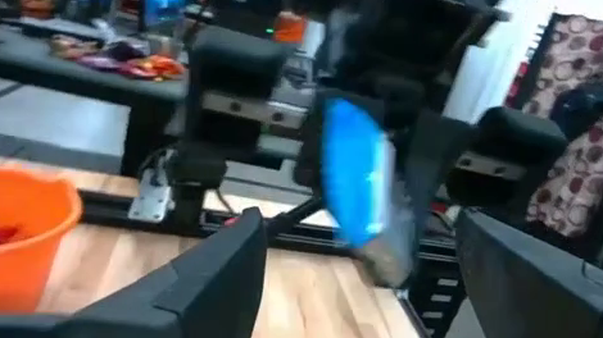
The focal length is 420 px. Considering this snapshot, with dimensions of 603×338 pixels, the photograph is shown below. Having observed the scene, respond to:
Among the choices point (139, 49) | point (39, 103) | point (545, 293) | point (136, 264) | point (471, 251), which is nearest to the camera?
point (545, 293)

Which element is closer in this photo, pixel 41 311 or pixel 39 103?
pixel 41 311

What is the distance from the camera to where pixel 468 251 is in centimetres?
9.6

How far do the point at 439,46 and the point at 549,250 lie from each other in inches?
5.25

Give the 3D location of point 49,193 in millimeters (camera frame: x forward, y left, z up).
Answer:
(488, 286, -28)

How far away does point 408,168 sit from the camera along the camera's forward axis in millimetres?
177

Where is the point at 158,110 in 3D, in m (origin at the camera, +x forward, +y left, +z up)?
(0.962, 0.324, 0.134)

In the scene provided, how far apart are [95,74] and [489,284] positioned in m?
0.99

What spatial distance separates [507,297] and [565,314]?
0.055 feet

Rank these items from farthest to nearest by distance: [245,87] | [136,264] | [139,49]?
[139,49] → [136,264] → [245,87]

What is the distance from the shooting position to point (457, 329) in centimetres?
86.5

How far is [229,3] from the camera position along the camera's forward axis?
49.2cm

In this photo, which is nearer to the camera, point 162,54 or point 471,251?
point 471,251

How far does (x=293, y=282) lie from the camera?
667 millimetres

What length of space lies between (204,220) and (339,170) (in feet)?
1.94

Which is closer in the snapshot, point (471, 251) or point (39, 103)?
point (471, 251)

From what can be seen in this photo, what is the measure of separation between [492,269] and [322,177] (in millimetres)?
112

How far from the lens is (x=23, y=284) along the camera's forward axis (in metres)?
0.42

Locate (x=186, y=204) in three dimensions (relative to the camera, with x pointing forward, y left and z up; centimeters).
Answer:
(69.3, 18.6, -5.7)

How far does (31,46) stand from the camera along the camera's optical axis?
3.156ft

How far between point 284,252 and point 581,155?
2.34m

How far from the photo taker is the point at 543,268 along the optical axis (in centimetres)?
7.0

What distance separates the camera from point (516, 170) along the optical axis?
0.702 ft
